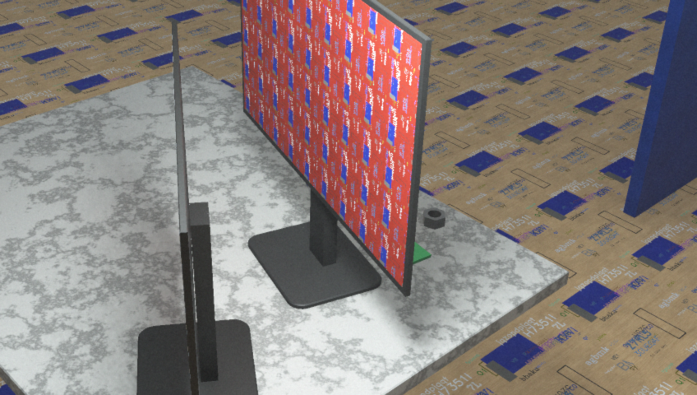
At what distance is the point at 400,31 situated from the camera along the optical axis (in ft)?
3.819

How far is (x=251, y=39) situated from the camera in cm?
165.2

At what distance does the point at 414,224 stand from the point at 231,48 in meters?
3.085

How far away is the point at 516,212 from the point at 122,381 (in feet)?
6.481

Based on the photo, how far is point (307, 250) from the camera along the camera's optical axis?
1.643m

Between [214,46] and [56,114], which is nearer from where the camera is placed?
[56,114]

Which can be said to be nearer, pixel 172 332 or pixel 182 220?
pixel 182 220

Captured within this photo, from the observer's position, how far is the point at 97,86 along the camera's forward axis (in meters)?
3.821

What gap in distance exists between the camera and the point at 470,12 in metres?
4.666

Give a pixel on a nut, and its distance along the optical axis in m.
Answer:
[434, 218], 1.724 m

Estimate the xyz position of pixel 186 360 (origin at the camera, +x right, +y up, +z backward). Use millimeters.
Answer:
(-240, -240, -1396)

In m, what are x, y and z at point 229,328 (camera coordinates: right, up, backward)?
(-0.184, -0.203, -1.459)

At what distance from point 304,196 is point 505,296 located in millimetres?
455

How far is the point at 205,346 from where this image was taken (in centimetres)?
132.4

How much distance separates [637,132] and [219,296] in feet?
8.232

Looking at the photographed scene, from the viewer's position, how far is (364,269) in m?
1.602

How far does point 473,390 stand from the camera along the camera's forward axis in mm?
2401

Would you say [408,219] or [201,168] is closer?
[408,219]
